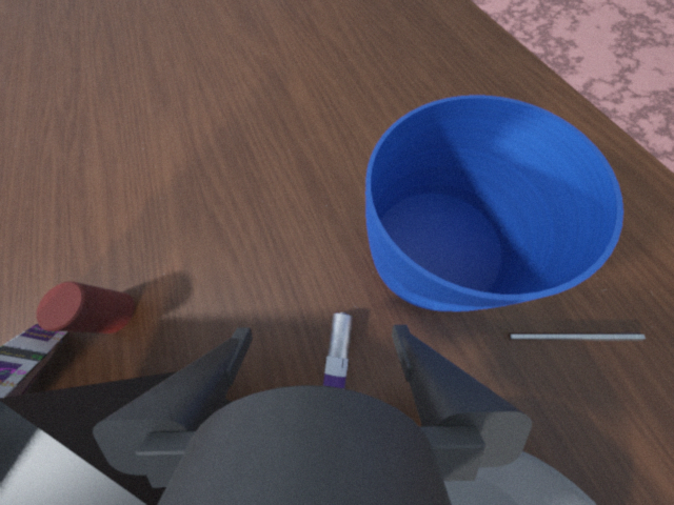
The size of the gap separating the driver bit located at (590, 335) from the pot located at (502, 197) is 2.7 centimetres.
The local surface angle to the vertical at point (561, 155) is 1 degree.
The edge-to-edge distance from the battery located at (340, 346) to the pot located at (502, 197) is 3.4 centimetres.
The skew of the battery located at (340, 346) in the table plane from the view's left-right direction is 82 degrees.
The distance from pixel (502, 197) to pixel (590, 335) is 10.7 centimetres.
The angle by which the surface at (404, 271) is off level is 89 degrees.
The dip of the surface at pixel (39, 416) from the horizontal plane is 90 degrees.
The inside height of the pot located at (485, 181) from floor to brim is 8.2 centimetres.
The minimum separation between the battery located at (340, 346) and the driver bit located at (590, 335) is 10.7 centimetres.
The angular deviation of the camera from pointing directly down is 21 degrees.
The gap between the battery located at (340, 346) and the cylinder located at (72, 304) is 16.2 centimetres.
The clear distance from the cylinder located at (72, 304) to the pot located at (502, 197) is 19.3 centimetres.
